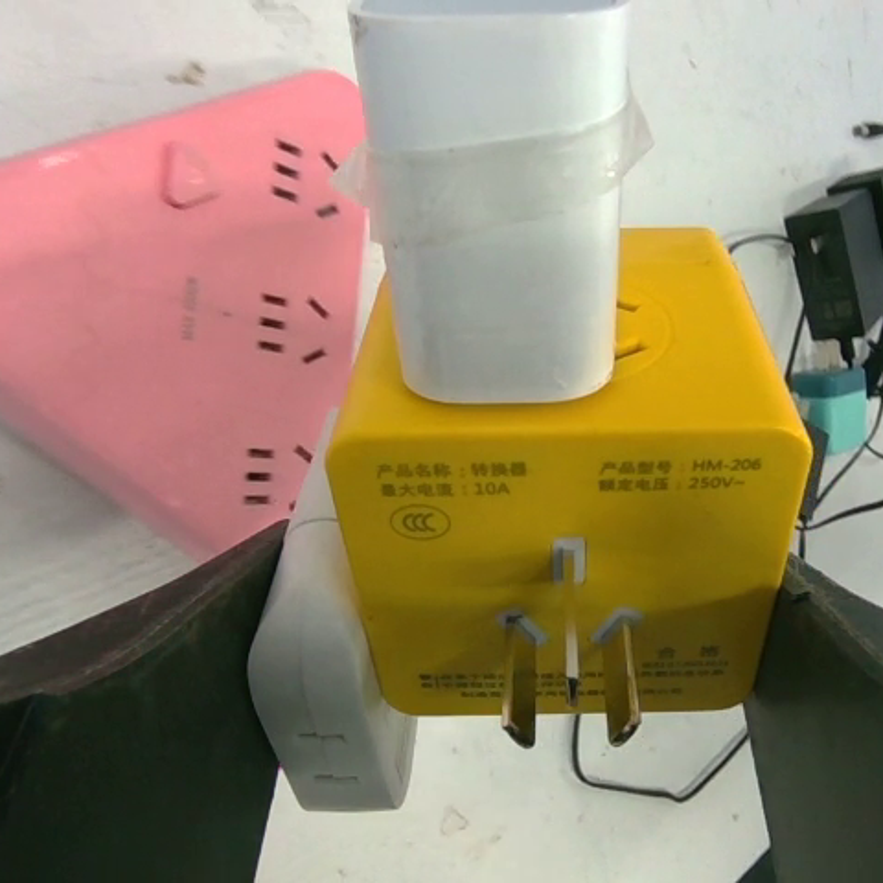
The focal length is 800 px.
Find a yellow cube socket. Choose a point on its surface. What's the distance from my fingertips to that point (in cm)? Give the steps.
Where the fingertips would meet: pixel (521, 542), depth ≈ 14.9 cm
Yellow cube socket: pixel (573, 525), depth ≈ 10.0 cm
Forward = object depth − fingertip depth = 10.0 − 14.9 = -4.9 cm
Right of the fingertips ≈ 0.8 cm
Down from the fingertips ≈ -0.8 cm
Distance = √(forward² + right² + down²) = √((-4.9)² + 0.8² + (-0.8)²) = 5.0 cm
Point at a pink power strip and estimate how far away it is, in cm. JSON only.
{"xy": [113, 276], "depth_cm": 18.2}
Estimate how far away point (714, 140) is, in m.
0.39
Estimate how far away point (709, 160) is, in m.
0.39
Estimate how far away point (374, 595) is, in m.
0.11
